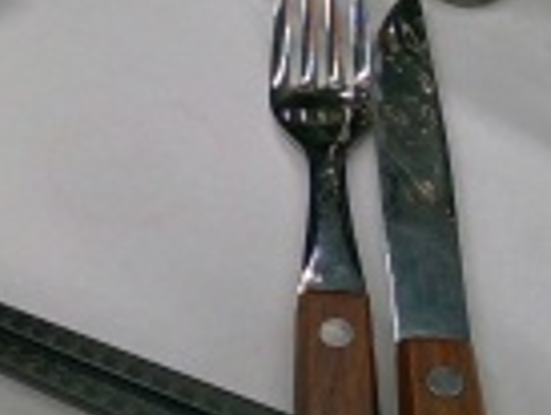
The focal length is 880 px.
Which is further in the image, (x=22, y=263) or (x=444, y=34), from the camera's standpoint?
(x=444, y=34)

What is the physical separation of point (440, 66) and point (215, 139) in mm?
58

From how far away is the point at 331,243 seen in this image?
17.3 cm

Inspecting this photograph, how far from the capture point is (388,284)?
0.559 ft

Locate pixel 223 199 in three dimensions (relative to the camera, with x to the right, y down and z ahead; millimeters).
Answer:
(-12, -2, 186)

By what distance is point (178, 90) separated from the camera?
0.689 feet

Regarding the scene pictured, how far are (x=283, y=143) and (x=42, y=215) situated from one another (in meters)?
0.056

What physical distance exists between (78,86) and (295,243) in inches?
2.83

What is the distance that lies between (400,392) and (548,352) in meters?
0.031

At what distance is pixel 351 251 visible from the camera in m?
0.171

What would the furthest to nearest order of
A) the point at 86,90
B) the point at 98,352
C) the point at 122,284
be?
1. the point at 86,90
2. the point at 122,284
3. the point at 98,352

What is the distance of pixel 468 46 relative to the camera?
8.70 inches

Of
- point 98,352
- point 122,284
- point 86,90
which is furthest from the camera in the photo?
point 86,90

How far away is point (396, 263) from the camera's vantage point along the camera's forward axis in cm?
16.9

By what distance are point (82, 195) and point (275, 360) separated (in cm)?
5.9

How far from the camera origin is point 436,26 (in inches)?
8.92

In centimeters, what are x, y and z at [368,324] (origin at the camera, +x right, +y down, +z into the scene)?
(1.6, 2.1, 15.6)

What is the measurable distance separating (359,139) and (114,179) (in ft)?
0.180

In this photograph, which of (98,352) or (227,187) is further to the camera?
(227,187)

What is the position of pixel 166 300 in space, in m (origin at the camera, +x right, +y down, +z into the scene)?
(-0.021, 0.018, 0.168)

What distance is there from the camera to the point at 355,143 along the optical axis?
196mm

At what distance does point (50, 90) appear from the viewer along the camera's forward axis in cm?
21.0
